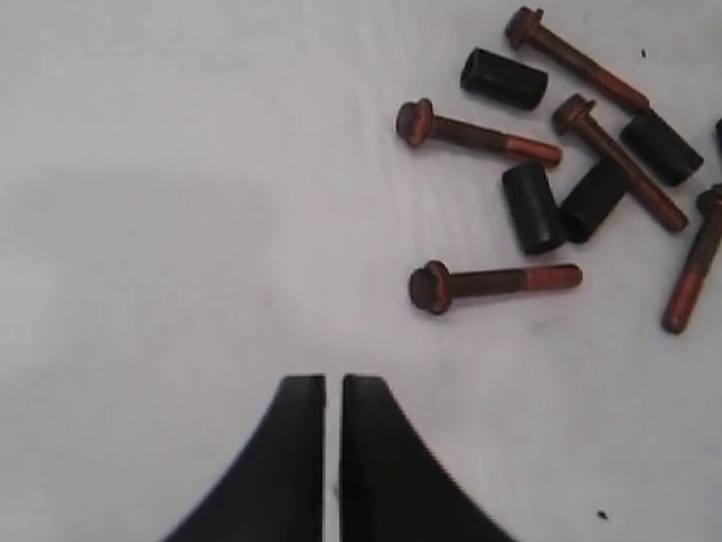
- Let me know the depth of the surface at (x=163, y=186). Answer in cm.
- Looks like 30.8 centimeters.
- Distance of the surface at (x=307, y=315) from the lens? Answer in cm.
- It's roughly 30.2 centimeters from the lens.
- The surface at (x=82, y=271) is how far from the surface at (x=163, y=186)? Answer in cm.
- Straight line: 4.9 centimeters.
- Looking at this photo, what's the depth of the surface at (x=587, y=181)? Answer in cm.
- Looks like 35.2 centimeters.
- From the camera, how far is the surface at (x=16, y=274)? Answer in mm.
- Close to 275 millimeters.
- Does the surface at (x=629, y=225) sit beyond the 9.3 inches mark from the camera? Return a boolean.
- true
